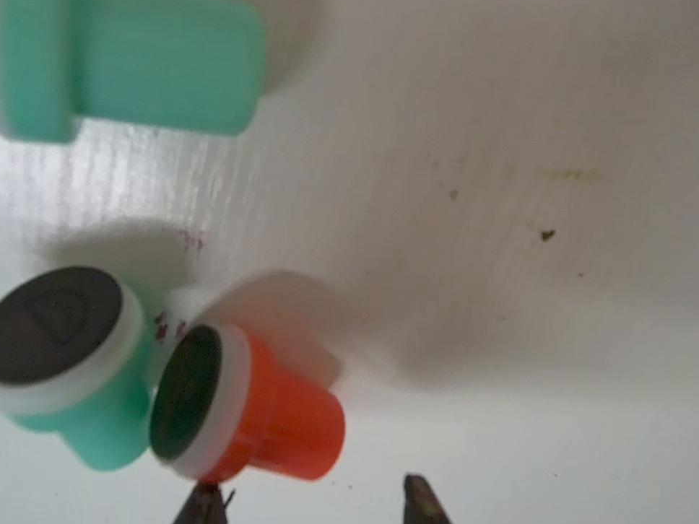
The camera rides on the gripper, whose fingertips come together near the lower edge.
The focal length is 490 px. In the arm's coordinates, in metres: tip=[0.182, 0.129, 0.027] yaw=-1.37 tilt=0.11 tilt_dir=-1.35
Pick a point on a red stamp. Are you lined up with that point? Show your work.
Red stamp: at (268, 411)
Where the gripper would land: (310, 474)
Gap right in the picture ≈ -0.007 m
Gap up in the picture ≈ 0.020 m
Picture right, in the arm's axes = (cos(yaw), sin(yaw)) = (cos(-1.37), sin(-1.37)) = (0.199, -0.980)
Picture up, in the arm's axes = (-sin(yaw), cos(yaw)) = (0.980, 0.199)
Move = gap right · picture right + gap up · picture up = -0.007 · (0.199, -0.980) + 0.020 · (0.980, 0.199) = (0.018, 0.011) m
New position = tip + move = (0.182, 0.129) + (0.018, 0.011) = (0.200, 0.140) m
Length of the move = √(0.018² + 0.011²) = 0.021 m
Lined up (within 0.02 m)? 0.021 ≥ 0.02, so no
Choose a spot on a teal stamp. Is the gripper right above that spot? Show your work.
Teal stamp: at (65, 364)
Where the gripper would land: (310, 474)
Gap right in the picture ≈ -0.039 m
Gap up in the picture ≈ 0.037 m
Picture right, in the arm's axes = (cos(yaw), sin(yaw)) = (cos(-1.37), sin(-1.37)) = (0.199, -0.980)
Picture up, in the arm's axes = (-sin(yaw), cos(yaw)) = (0.980, 0.199)
Move = gap right · picture right + gap up · picture up = -0.039 · (0.199, -0.980) + 0.037 · (0.980, 0.199) = (0.028, 0.046) m
New position = tip + move = (0.182, 0.129) + (0.028, 0.046) = (0.210, 0.175) m
Length of the move = √(0.028² + 0.046²) = 0.054 m
Lined up (within 0.02 m)? 0.054 ≥ 0.02, so no
